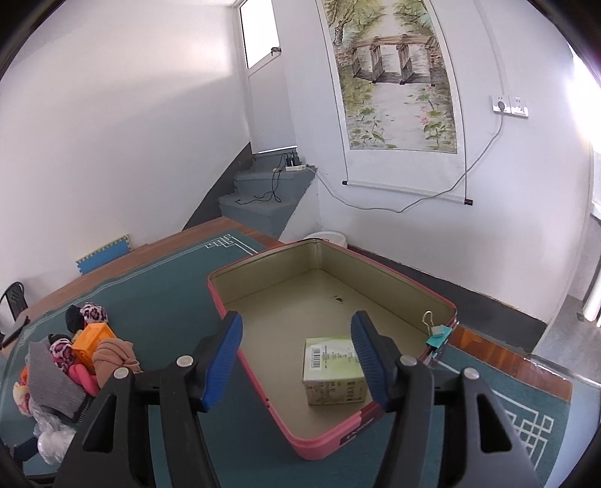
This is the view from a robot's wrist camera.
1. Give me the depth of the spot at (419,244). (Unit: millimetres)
approx. 1116 millimetres
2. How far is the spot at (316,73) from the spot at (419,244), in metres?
approx. 1.223 metres
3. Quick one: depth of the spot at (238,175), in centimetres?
approx. 207.1 centimetres
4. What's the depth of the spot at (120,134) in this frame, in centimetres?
approx. 128.7 centimetres
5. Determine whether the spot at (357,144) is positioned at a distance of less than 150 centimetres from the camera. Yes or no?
yes
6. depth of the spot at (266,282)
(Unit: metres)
approx. 0.338 metres
